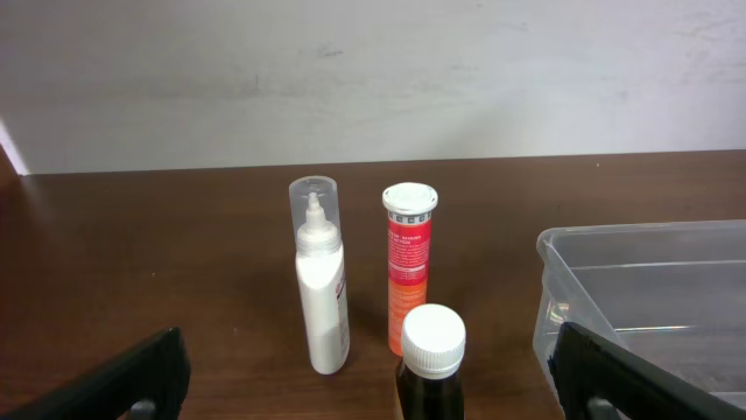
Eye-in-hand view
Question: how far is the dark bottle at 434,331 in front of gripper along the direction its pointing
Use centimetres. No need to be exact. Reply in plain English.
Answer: 6 cm forward.

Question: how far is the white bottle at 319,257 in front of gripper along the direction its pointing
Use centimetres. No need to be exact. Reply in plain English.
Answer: 13 cm forward.

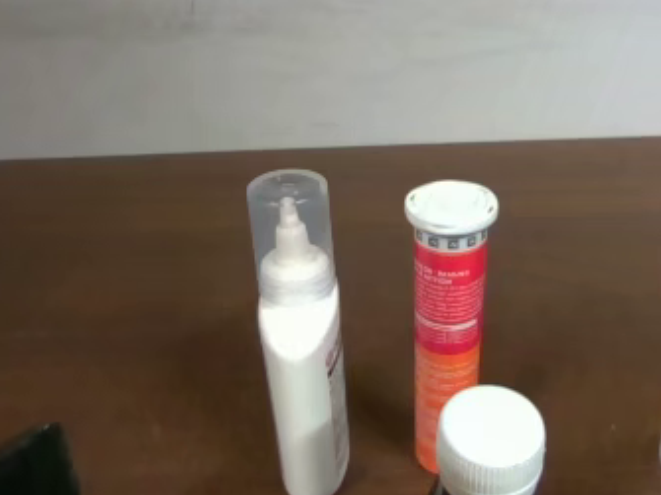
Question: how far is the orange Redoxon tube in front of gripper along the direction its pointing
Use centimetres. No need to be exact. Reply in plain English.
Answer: 14 cm forward.

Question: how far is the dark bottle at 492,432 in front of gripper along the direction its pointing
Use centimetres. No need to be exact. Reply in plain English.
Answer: 6 cm forward.

